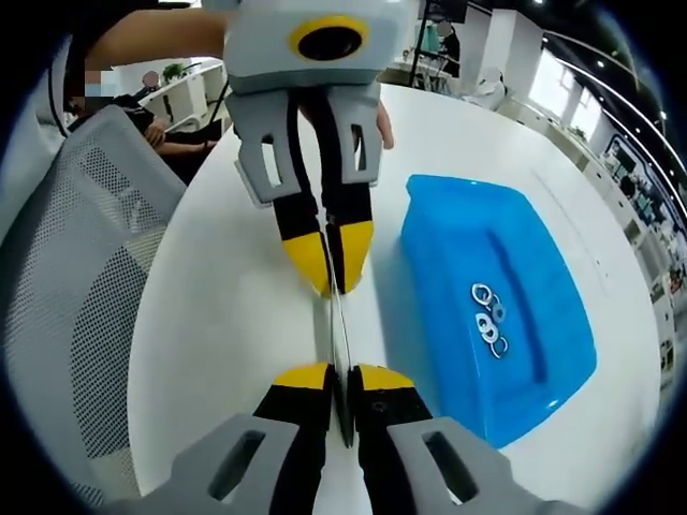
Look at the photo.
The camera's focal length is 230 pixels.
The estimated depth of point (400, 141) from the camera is 11.2 in.
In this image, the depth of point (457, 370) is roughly 3.8 in.
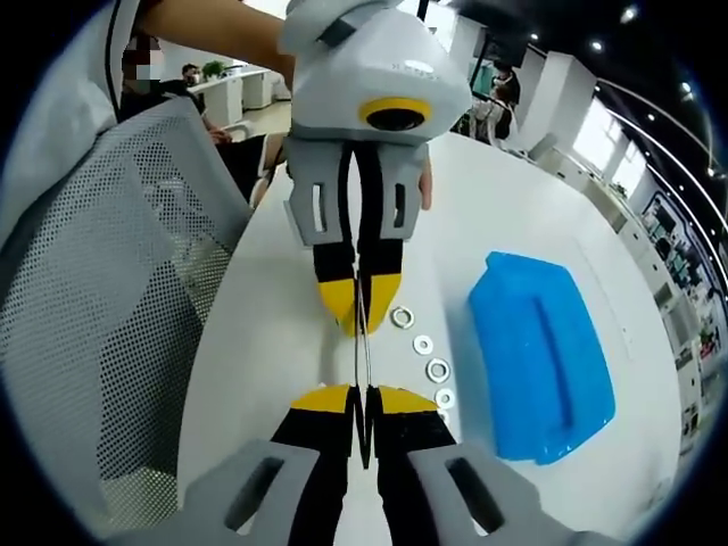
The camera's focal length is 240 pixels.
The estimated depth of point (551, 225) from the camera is 14.3 in.
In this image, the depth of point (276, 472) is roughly 1.9 in.
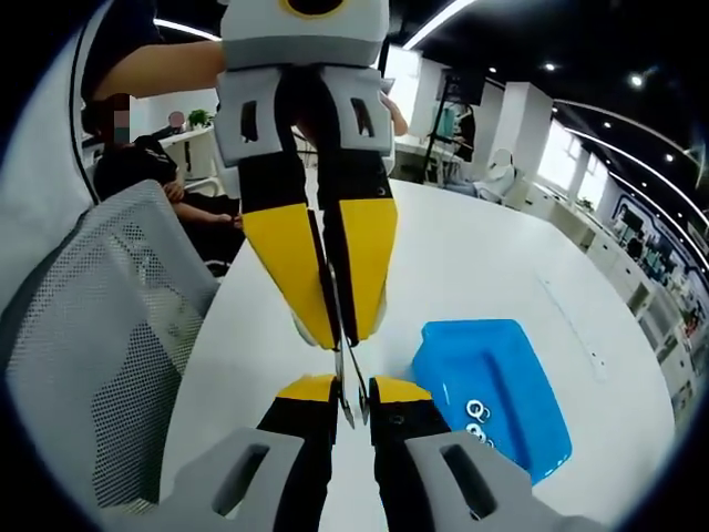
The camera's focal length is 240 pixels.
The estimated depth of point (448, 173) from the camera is 85.3 in.
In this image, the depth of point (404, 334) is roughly 9.8 in.
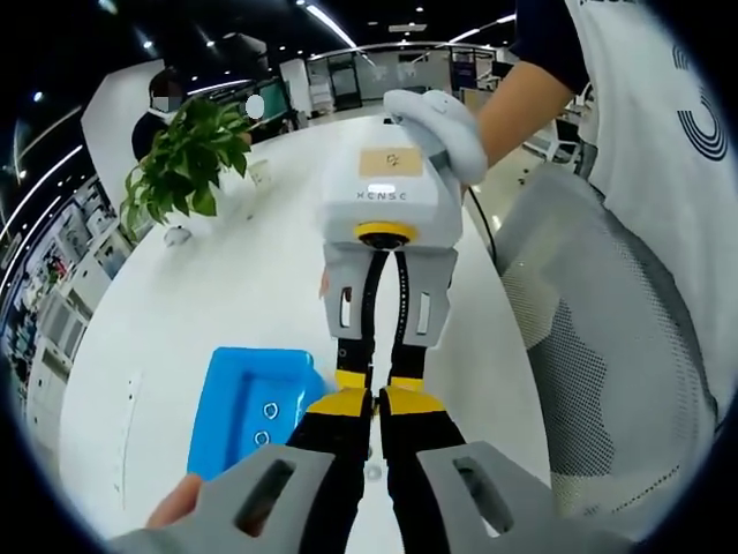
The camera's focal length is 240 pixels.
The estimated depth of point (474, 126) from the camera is 3.4 in.
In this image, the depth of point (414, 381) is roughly 5.7 in.
